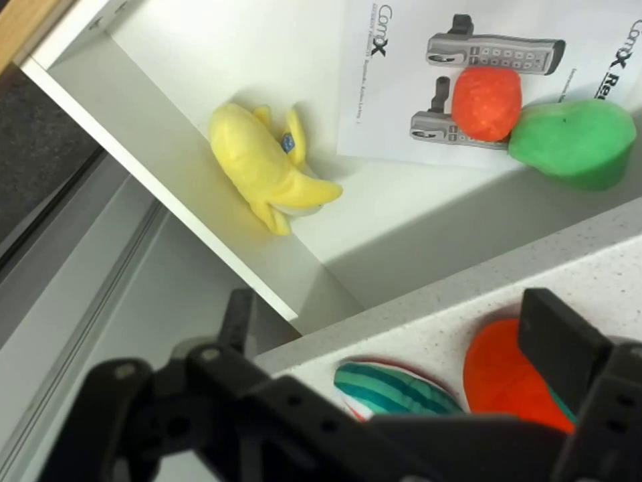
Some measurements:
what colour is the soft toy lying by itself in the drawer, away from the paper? the soft toy is yellow.
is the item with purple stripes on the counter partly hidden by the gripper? the striped item partly behind the gripper has teal and green stripes, not purple ones.
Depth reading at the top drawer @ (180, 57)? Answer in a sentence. Along the camera's viewing axis, the top drawer @ (180, 57) is 16.5 inches out.
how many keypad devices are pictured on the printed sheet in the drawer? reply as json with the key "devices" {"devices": 2}
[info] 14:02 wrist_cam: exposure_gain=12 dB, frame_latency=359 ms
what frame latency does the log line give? 359 ms
